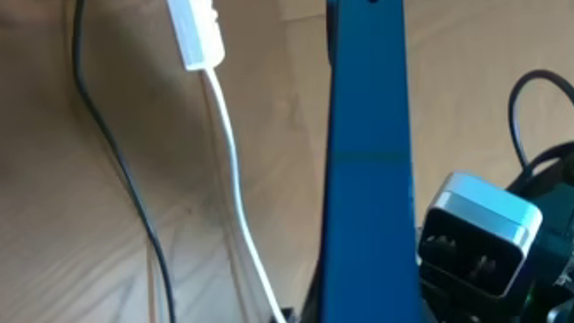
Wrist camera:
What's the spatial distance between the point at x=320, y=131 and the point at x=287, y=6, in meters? 0.227 meters
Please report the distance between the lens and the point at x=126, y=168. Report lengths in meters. 0.442 meters
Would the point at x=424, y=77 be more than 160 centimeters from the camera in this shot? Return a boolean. false
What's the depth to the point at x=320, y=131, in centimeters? 102.5 centimeters
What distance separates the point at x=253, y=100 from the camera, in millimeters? 757 millimeters
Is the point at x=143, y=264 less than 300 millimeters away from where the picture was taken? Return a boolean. false
